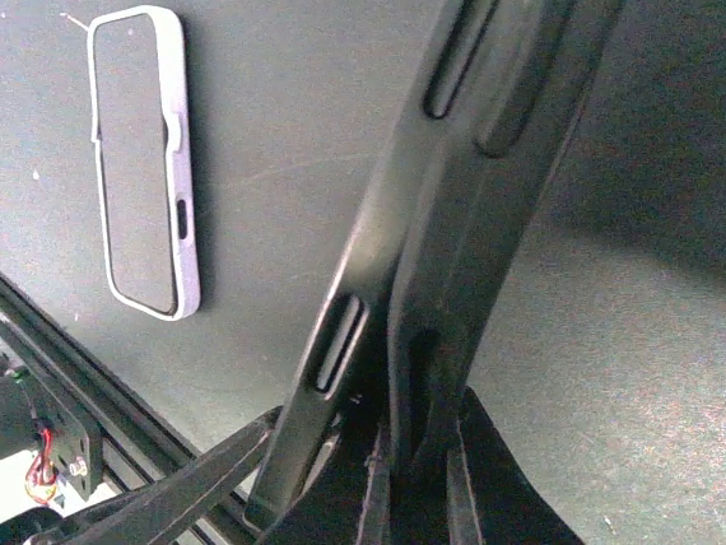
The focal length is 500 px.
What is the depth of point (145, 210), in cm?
25.2
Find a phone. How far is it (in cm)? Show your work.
Position in the image: (140, 134)
Edges: (132, 7), (152, 315)
Apparent size = √((152 − 132)² + (315 − 7)²) = 309 px
True size ≈ 15.2 cm
Distance = focal length × true size / apparent size = 500 × 15.2 / 309 = 24.6 cm
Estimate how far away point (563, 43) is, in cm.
4.9
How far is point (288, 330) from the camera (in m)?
0.218
